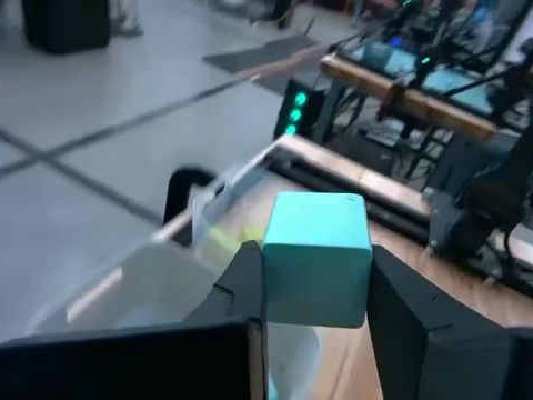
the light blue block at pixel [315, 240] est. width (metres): 0.03
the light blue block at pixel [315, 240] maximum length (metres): 0.04
